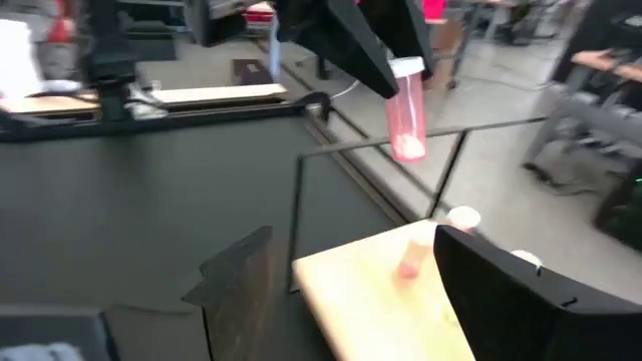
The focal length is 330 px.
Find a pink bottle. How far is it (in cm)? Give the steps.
Pixel: (407, 118)
Opposite edges: (402, 58), (408, 161)
Size in the image = sqrt((408 - 402)^2 + (161 - 58)^2) = 103 px
Physical size: about 6.2 cm
Depth = focal length * physical size / size in the image = 330 * 6.2 / 103 = 19.9 cm
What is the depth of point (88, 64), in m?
0.502
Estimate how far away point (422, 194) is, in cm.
202.7
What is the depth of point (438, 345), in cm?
29.0
